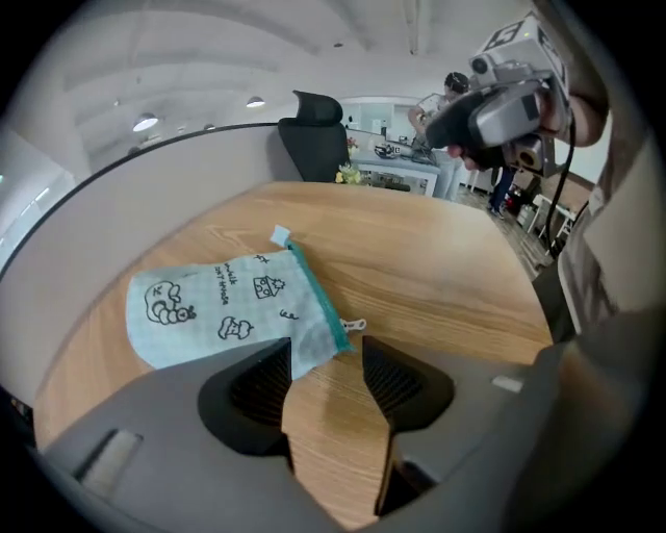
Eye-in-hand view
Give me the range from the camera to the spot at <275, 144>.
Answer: 59.5 centimeters
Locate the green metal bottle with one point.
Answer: green metal bottle not visible
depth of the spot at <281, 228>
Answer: 23.2 centimeters
